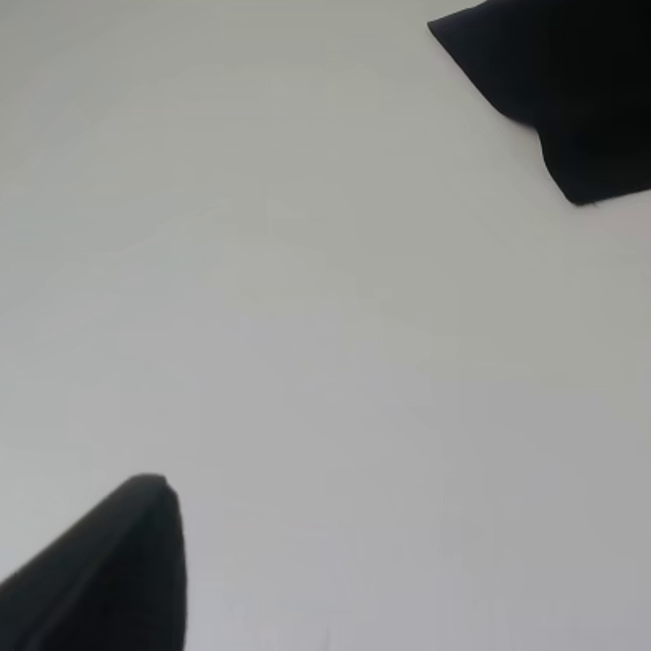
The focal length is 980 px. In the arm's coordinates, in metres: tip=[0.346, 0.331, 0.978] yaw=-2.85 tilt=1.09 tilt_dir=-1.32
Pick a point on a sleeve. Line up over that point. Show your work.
Sleeve: at (593, 51)
Going straight down, the gripper lands: below the image
Offset right in the image ≈ 0.101 m
Offset up in the image ≈ 0.373 m
Image right, in the arm's axes = (cos(yaw), sin(yaw)) = (cos(-2.85), sin(-2.85)) = (-0.958, -0.287)
Image up, in the arm's axes = (-sin(yaw), cos(yaw)) = (0.287, -0.958)
Move = offset right * image right + offset up * image up = 0.101 * (-0.958, -0.287) + 0.373 * (0.287, -0.958) = (0.010, -0.386) m
Goal = tip + move = (0.346, 0.331) + (0.010, -0.386) = (0.356, -0.055) m
Length of the move = sqrt(0.010^2 + (-0.386)^2) = 0.386 m
Lined up to begin with (within 0.02 m)? 0.386 >= 0.02, so no
